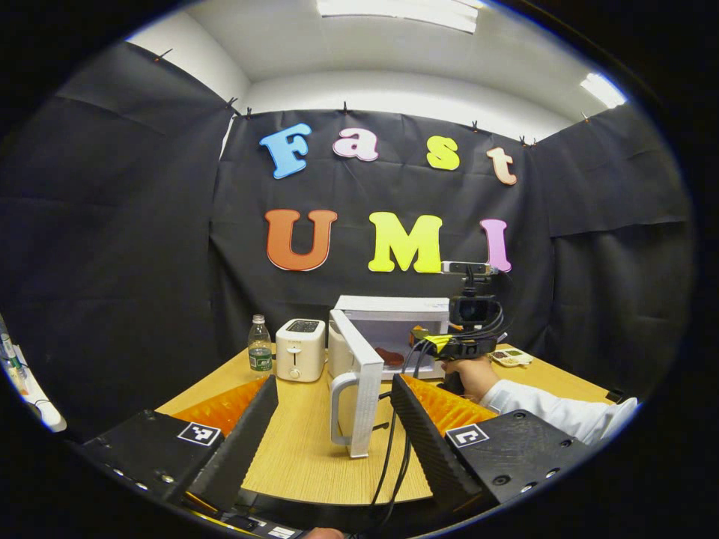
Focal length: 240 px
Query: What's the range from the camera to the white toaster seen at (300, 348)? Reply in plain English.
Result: That's 0.553 metres.
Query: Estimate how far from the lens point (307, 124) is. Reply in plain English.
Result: Around 0.978 metres.
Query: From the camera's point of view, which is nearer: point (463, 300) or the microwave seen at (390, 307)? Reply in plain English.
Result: Point (463, 300) is closer.
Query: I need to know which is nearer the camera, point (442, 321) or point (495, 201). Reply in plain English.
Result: Point (442, 321) is the nearer one.
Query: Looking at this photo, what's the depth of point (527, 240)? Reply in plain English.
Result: About 1.006 metres from the camera.
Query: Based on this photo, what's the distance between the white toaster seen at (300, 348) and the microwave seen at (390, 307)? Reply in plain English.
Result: About 0.261 metres, straight-line.
